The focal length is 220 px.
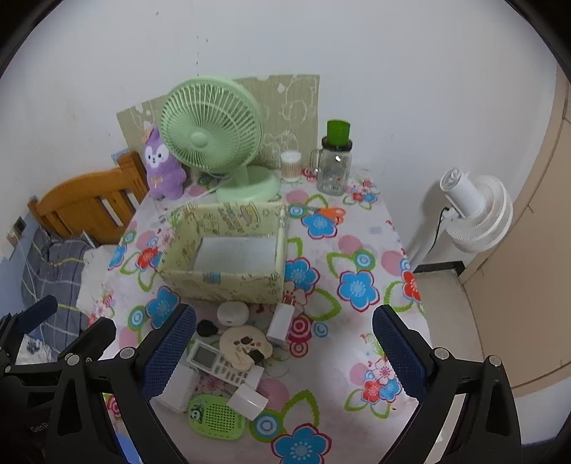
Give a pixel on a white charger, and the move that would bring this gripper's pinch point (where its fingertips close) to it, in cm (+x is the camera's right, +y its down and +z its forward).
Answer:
[282, 321], offset (-0.3, 7.7, 18.0)

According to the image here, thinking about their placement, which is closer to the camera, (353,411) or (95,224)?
(353,411)

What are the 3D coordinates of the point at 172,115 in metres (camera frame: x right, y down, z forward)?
(-0.201, -0.231, 0.308)

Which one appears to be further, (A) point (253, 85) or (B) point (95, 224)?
(B) point (95, 224)

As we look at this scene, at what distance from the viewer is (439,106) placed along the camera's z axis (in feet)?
1.435

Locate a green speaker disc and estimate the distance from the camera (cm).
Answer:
(218, 416), 24.6 cm

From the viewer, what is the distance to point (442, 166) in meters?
0.602

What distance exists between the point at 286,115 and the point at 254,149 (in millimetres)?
214

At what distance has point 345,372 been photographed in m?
0.289

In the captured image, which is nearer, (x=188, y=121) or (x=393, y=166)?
(x=188, y=121)

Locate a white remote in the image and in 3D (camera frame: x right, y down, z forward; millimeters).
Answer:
(218, 362), at (-101, 181, 292)

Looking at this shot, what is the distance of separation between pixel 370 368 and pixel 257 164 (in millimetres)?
599

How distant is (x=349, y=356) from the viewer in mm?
306

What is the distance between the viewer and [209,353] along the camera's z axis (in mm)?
302

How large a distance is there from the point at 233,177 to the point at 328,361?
0.491 m

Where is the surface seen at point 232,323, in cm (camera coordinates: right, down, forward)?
(-8.3, 12.7, 33.1)

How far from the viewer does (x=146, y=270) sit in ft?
1.396

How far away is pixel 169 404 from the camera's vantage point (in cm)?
23.2

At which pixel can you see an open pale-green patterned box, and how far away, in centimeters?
(221, 282), 30.7 centimeters

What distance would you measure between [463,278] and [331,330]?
1322 millimetres

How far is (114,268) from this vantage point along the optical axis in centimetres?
43.1
